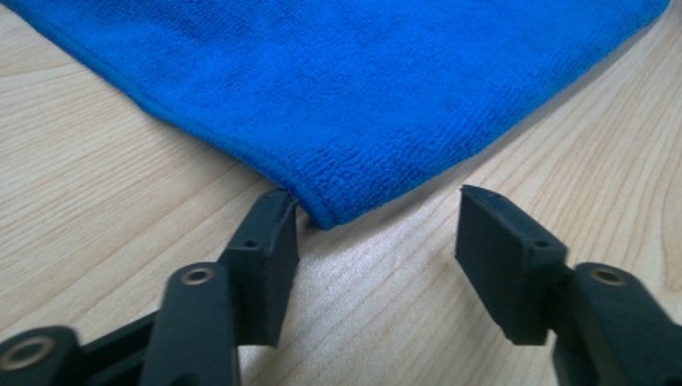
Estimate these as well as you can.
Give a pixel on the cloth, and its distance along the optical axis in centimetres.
362,89, 14.2 cm
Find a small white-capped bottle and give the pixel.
not in view
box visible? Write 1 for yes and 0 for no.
0
